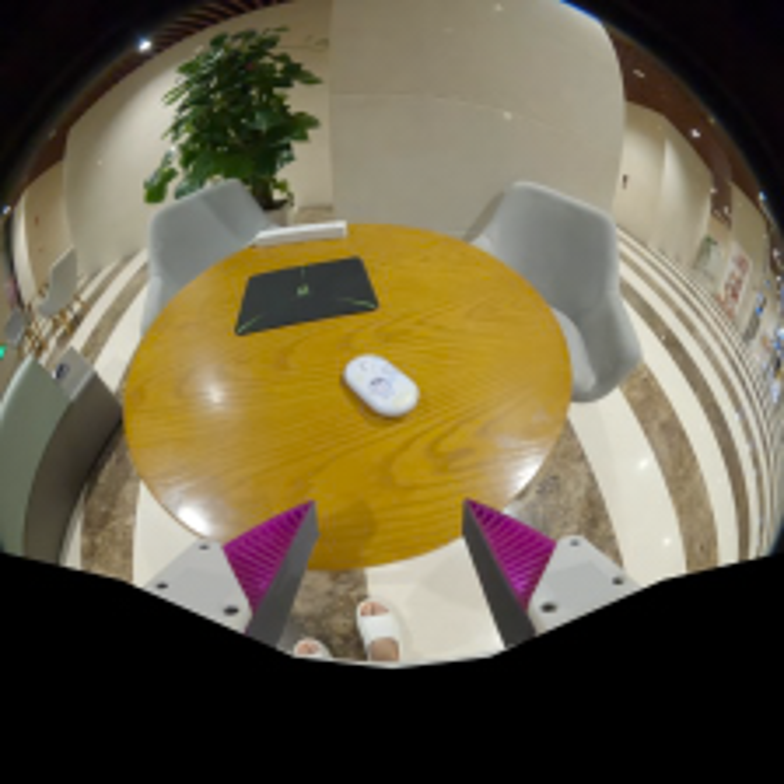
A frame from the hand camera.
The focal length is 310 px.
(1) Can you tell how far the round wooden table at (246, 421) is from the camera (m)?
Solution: The round wooden table at (246, 421) sits about 0.354 metres away.
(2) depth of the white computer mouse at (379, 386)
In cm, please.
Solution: Estimated at 36.3 centimetres.
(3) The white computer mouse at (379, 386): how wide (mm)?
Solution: 56 millimetres
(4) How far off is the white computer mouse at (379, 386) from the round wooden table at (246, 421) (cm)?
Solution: approx 17.4 centimetres
